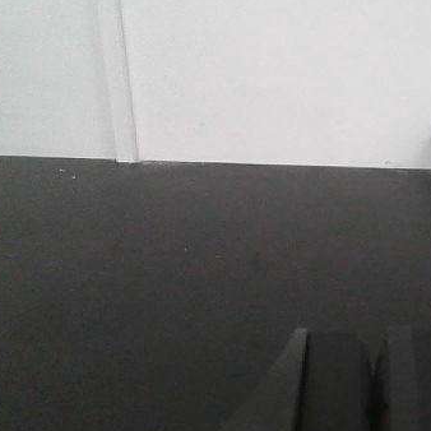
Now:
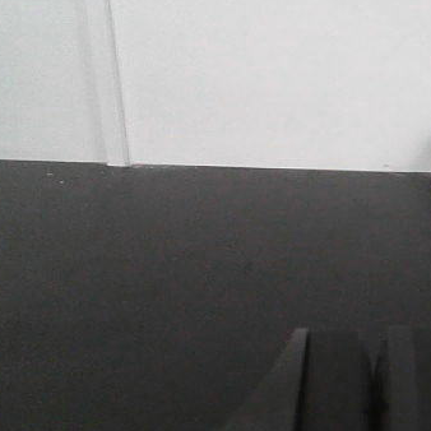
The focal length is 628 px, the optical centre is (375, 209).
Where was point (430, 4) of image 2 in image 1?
[430, 5]
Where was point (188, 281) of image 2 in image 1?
[197, 271]
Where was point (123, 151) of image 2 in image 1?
[132, 147]
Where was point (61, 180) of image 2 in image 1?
[72, 176]
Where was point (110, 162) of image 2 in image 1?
[119, 159]
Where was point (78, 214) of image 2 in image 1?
[89, 209]
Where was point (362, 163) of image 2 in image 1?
[364, 160]
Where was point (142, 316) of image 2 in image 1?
[154, 304]
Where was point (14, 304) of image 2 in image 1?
[32, 293]
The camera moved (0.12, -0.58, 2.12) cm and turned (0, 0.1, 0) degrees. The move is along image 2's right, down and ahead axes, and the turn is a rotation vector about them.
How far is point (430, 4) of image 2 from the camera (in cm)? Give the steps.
In image 1: (430, 5)
Lens distortion: small
Corrected for the turn = (430, 5) rotated by (0, -0.1, 0) degrees = (429, 5)
Parallax in x = 429 - 430 = -1 px, too small to triangulate
Depth by eye: about 75.1 cm
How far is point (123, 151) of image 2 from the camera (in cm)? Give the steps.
In image 1: (132, 147)
Lens distortion: small
Corrected for the turn = (132, 147) rotated by (0, -0.1, 0) degrees = (131, 147)
Parallax in x = 131 - 123 = 8 px, too small to triangulate
Depth by eye: about 82.2 cm
